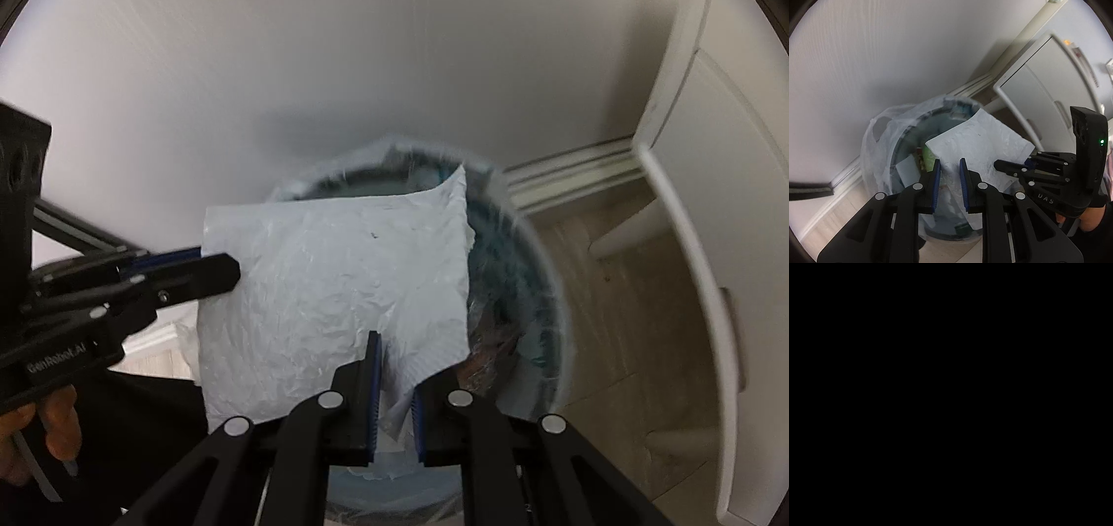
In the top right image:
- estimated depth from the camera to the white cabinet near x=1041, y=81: 239 millimetres
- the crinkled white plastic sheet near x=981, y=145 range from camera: 172 millimetres
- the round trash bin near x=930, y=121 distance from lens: 219 millimetres
